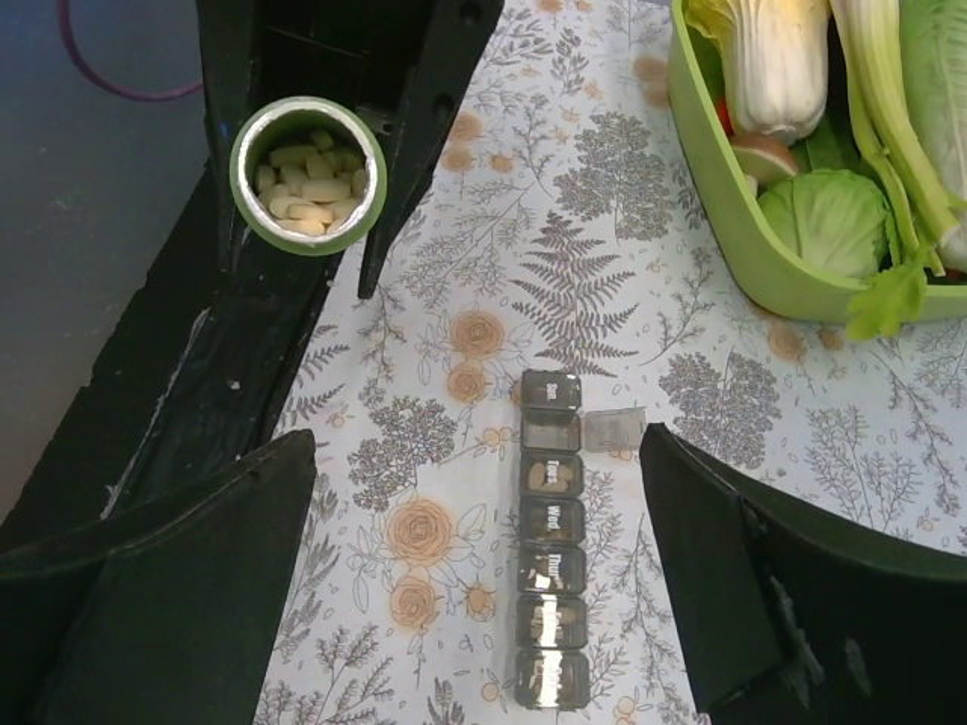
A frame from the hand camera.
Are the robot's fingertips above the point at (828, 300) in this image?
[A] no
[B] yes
[A] no
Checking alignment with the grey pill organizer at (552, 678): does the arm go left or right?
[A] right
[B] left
[A] right
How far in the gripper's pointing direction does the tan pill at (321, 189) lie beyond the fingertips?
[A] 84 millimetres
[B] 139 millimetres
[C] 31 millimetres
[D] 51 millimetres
[A] 84 millimetres
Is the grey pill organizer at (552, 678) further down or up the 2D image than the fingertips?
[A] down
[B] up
[A] down
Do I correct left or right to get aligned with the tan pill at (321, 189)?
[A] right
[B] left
[B] left
